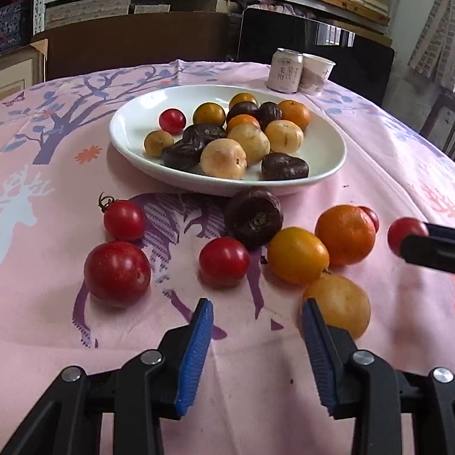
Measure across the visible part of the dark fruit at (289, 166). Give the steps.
True size ≈ 4.1 cm
Endpoints: (261, 166), (308, 166)
Apparent size = 308 - 261 = 47 px
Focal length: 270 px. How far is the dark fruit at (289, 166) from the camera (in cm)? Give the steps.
Distance from the camera = focal length * true size / apparent size = 270 * 4.1 / 47 = 23.6 cm
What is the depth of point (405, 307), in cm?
17.9
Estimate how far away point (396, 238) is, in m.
0.155
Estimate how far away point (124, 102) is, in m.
0.355
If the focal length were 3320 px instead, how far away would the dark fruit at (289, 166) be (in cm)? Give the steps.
Distance from the camera = focal length * true size / apparent size = 3320 * 4.1 / 47 = 289.6 cm
